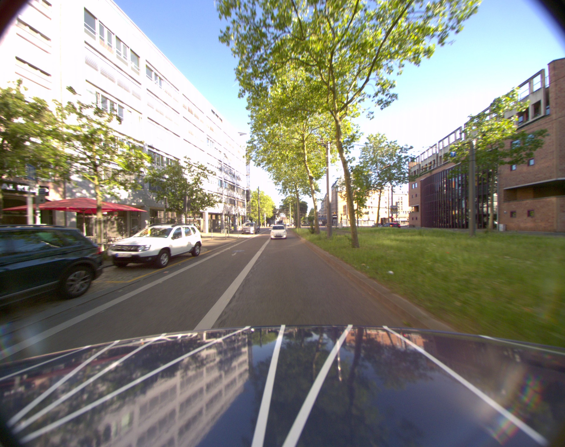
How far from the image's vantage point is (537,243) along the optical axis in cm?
1001

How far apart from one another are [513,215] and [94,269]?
4562cm

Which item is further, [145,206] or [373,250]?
[145,206]

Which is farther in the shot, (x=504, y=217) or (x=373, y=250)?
(x=504, y=217)

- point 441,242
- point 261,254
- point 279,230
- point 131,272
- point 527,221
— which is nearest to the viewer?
point 131,272

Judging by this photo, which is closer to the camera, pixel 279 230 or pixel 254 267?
pixel 254 267

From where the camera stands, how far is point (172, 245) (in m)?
8.08

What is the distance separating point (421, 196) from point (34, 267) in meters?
66.7

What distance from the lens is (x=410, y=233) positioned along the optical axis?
19.4m

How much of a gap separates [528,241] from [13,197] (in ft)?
101

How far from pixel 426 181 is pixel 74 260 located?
187 ft

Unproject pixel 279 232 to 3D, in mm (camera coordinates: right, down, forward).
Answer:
(-410, 713, 20102)

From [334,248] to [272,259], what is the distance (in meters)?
3.36

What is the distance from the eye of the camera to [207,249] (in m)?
13.6

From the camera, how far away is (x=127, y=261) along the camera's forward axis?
6.40 metres

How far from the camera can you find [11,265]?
133 inches

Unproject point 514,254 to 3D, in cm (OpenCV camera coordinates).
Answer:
(960, 118, 824)

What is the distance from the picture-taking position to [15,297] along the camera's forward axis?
11.0 feet

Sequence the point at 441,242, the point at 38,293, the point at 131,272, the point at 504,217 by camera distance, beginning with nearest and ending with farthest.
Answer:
the point at 38,293 → the point at 131,272 → the point at 441,242 → the point at 504,217

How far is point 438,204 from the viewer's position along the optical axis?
1617 inches

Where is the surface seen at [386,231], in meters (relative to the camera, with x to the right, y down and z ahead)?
(12.01, 0.64, 23.26)

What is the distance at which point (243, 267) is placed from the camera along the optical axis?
26.0ft

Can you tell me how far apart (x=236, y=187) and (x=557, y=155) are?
1903 inches
